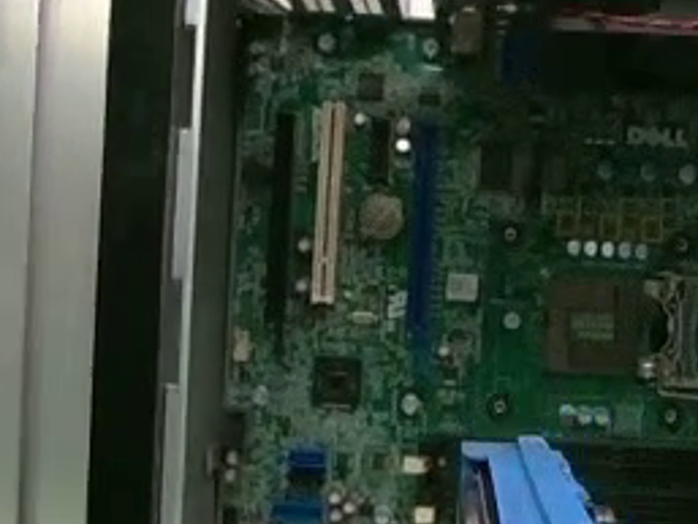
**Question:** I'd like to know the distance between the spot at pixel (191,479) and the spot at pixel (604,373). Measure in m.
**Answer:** It's about 0.178 meters.

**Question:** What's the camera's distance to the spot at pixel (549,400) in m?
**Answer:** About 0.459 meters from the camera.

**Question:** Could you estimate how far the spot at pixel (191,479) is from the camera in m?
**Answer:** Roughly 0.412 meters from the viewpoint.

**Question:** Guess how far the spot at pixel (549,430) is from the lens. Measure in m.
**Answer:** Close to 0.458 meters.

